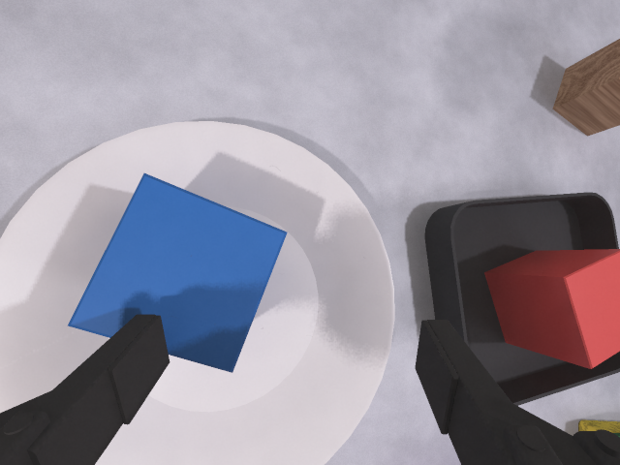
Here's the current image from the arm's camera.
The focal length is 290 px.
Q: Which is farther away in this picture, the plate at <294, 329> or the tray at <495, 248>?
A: the tray
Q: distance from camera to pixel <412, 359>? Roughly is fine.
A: 9 in
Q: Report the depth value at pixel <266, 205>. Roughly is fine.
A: 7 in
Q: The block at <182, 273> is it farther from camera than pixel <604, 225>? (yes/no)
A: no
